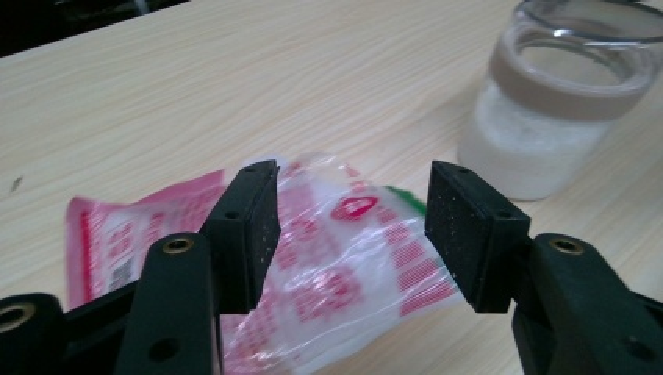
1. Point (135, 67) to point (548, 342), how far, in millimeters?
Around 411 millimeters, point to point.
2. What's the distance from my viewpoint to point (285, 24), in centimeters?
Maybe 39.9 centimeters.
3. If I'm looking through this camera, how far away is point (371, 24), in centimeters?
Roughly 39.3 centimeters from the viewpoint.
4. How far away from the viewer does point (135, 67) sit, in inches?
Roughly 13.9 inches from the viewpoint.
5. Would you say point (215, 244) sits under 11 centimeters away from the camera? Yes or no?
Yes.
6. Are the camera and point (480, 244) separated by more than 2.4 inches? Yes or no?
Yes.
